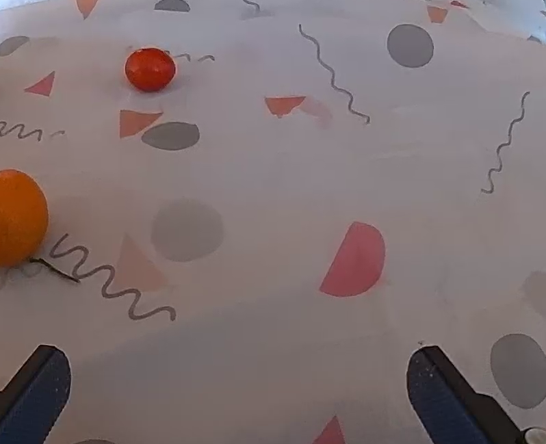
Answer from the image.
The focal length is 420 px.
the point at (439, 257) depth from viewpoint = 0.170 m.
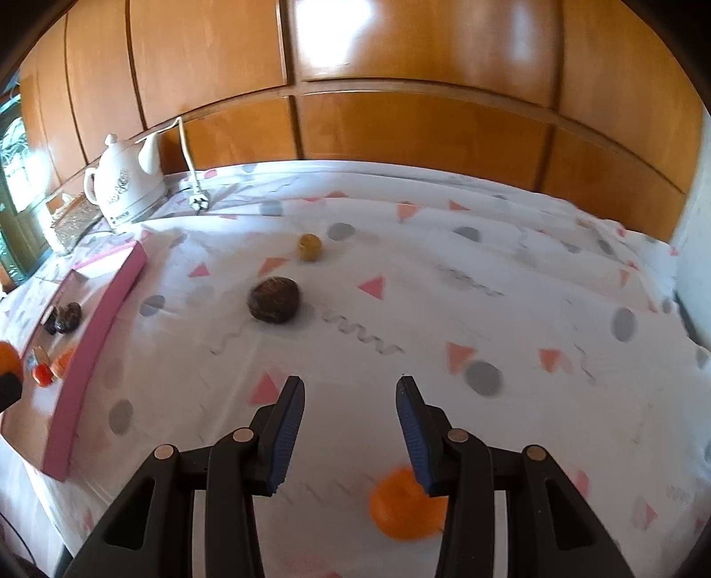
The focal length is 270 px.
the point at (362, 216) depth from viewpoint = 0.290 m.
